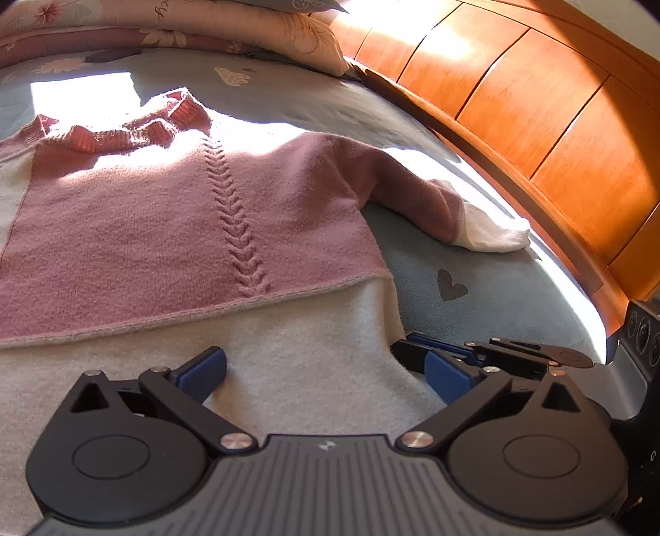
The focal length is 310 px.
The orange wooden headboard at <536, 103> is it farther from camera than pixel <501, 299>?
yes
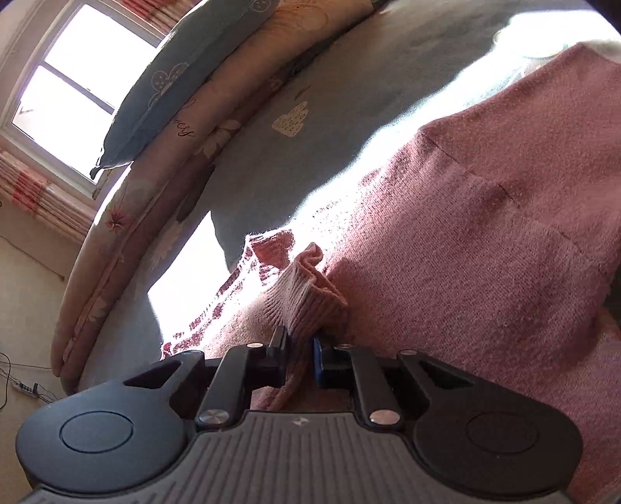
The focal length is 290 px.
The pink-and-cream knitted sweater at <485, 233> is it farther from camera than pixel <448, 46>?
no
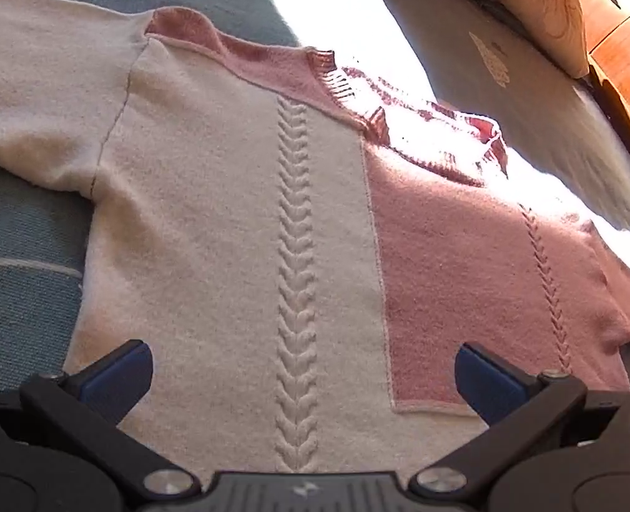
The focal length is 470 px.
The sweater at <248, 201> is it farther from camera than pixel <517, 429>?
yes
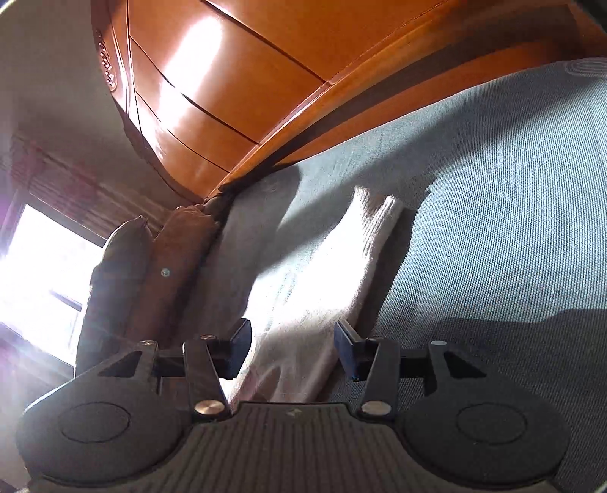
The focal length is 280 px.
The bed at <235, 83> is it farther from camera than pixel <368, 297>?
yes
